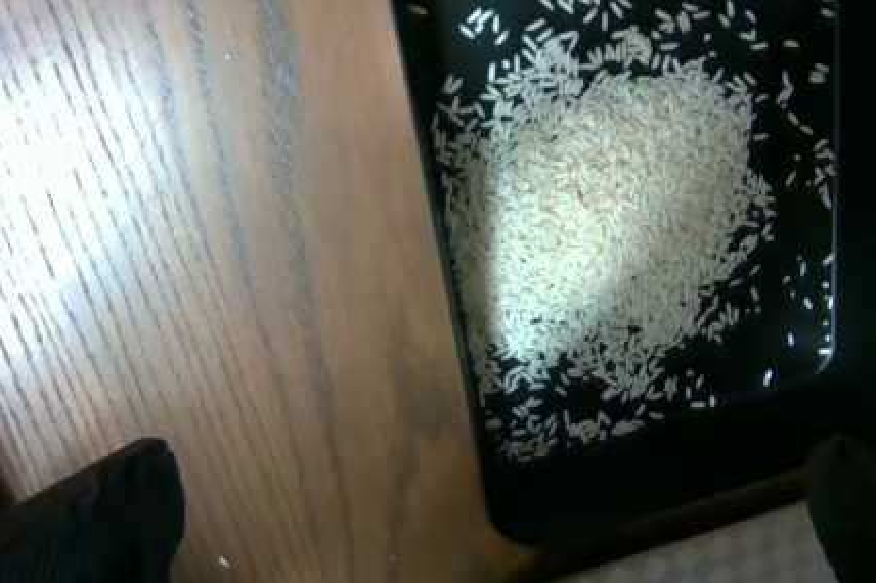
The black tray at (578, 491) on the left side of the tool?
no

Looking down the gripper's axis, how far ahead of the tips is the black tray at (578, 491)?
It's 5.4 inches.

